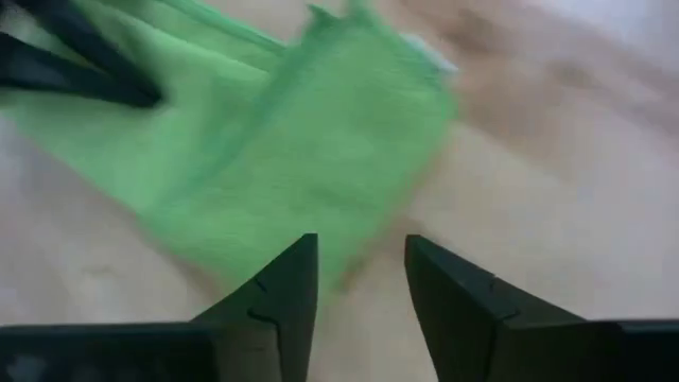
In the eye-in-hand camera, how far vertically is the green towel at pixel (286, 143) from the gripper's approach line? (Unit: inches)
up: 0.8
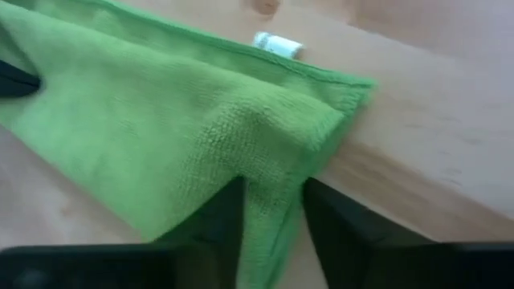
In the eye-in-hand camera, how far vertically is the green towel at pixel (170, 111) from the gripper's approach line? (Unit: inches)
up: 1.0
